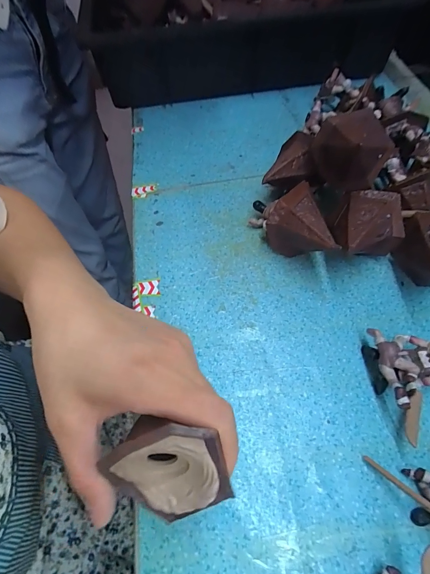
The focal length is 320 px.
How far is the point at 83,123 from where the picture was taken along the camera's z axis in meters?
0.657

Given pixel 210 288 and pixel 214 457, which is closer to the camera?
pixel 214 457

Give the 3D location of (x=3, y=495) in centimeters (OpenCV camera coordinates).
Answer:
(-11.8, 11.6, 17.0)

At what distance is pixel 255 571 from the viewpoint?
0.617ft

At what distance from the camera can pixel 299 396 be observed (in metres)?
0.248

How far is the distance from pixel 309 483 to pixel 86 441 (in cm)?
15.4

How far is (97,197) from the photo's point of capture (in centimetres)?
79.7

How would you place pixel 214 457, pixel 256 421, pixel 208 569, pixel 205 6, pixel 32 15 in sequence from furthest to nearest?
pixel 205 6
pixel 32 15
pixel 256 421
pixel 208 569
pixel 214 457

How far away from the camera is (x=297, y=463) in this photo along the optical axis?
0.726ft

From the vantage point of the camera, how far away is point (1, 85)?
0.479m

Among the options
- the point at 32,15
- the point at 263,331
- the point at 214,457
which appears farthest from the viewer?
the point at 32,15

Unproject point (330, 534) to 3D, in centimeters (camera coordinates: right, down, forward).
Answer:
(7.5, 16.0, 19.8)

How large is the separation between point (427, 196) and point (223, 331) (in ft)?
0.802

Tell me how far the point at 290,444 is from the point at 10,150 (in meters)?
0.575

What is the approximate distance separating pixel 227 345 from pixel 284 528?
0.438 ft

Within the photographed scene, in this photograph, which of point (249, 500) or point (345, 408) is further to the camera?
point (345, 408)

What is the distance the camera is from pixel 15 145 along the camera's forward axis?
0.512 meters

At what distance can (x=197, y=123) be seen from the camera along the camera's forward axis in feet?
1.508

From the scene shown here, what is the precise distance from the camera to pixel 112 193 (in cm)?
85.6

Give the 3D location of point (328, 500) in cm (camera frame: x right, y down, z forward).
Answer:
(7.7, 14.4, 20.8)

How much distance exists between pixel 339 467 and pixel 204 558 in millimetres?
108

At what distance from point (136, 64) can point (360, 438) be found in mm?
483

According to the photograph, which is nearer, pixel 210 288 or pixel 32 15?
pixel 210 288
